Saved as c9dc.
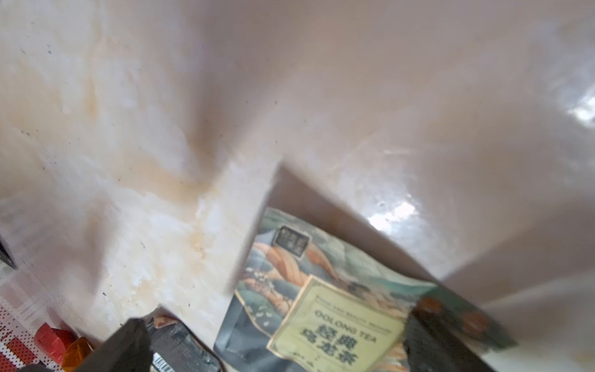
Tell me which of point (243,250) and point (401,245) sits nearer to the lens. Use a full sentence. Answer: Between point (243,250) and point (401,245), the lens is nearest to point (401,245).
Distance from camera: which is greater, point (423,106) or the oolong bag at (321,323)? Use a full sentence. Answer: Comparing point (423,106) with the oolong bag at (321,323), the object at greater depth is the oolong bag at (321,323).
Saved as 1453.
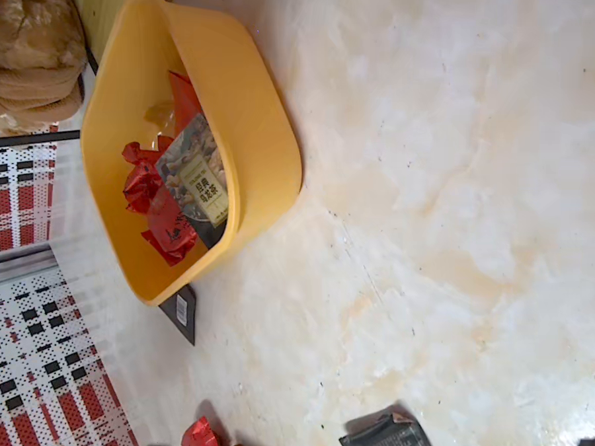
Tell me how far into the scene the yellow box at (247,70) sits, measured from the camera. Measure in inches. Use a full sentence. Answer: From the viewpoint of this photo, the yellow box at (247,70) is 11.3 inches away.
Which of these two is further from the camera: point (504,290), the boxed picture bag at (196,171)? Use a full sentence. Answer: Of point (504,290) and the boxed picture bag at (196,171), the one sitting further away is the boxed picture bag at (196,171).
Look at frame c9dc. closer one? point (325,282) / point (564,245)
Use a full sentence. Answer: Of point (325,282) and point (564,245), the camera is closer to point (564,245).
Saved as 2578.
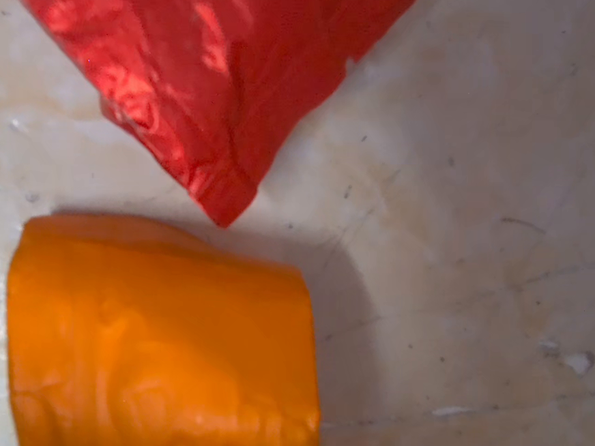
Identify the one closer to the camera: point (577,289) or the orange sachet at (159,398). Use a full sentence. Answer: Measured from the camera, the closer of point (577,289) and the orange sachet at (159,398) is the orange sachet at (159,398).
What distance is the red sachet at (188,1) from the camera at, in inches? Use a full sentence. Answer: In this image, the depth of the red sachet at (188,1) is roughly 2.9 inches.
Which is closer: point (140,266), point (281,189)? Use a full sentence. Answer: Comparing point (140,266) with point (281,189), the nearer to the camera is point (140,266).
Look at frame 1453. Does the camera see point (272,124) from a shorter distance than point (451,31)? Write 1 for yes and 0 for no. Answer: 0
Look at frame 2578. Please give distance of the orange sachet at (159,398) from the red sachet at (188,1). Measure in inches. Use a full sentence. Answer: The estimated distance from the red sachet at (188,1) to the orange sachet at (159,398) is 2.4 inches.
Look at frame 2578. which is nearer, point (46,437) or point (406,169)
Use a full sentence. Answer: Looking at point (46,437) and point (406,169), the camera sits closer to point (46,437).
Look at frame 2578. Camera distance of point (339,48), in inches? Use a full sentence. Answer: The depth of point (339,48) is 3.5 inches.
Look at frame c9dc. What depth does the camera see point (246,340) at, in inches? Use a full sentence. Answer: Point (246,340) appears at a camera distance of 5.2 inches.
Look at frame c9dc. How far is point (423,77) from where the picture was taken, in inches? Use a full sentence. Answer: From where the picture was taken, point (423,77) is about 2.6 inches away.
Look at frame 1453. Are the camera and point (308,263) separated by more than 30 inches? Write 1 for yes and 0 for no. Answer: 0
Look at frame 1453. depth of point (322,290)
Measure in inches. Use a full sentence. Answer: The distance between the lens and point (322,290) is 13.1 inches.
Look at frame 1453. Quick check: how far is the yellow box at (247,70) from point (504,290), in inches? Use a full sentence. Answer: The 3D distance between the yellow box at (247,70) and point (504,290) comes to 7.7 inches.
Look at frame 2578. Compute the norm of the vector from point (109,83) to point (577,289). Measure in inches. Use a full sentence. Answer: Between point (109,83) and point (577,289), the distance is 4.6 inches.
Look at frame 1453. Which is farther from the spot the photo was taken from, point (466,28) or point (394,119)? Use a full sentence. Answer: Between point (466,28) and point (394,119), the object deeper in the scene is point (394,119).
